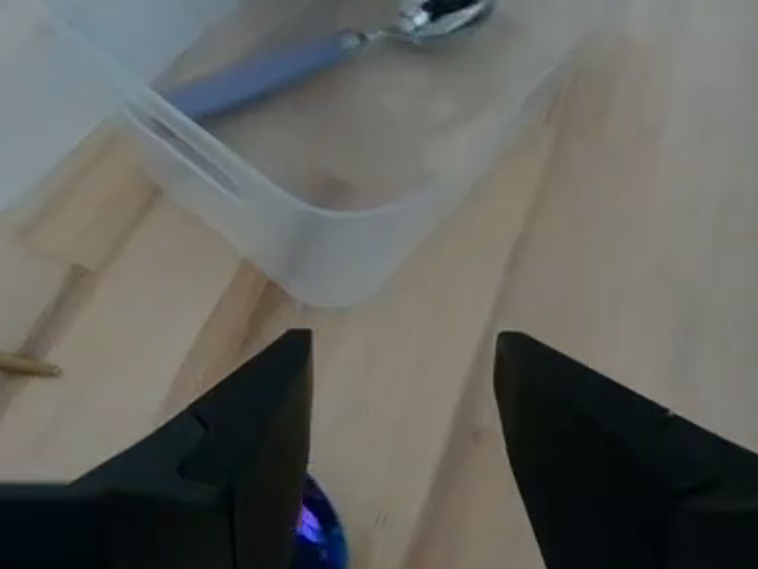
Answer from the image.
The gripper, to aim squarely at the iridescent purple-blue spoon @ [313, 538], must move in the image down.
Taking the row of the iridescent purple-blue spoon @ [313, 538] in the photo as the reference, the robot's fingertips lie above it.
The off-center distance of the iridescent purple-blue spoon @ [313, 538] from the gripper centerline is 22 millimeters left.
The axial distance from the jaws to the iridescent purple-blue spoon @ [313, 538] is 47 millimeters.
